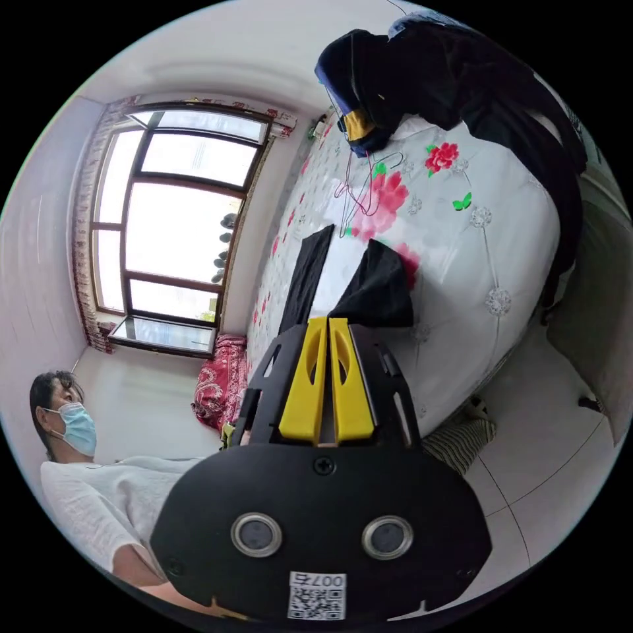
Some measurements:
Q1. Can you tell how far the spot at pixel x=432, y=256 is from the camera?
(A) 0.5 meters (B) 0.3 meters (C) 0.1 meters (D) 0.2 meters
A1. (B) 0.3 meters

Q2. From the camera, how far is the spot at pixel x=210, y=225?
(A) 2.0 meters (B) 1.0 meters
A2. (A) 2.0 meters

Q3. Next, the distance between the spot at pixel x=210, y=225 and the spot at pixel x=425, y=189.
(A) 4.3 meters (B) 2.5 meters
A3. (B) 2.5 meters

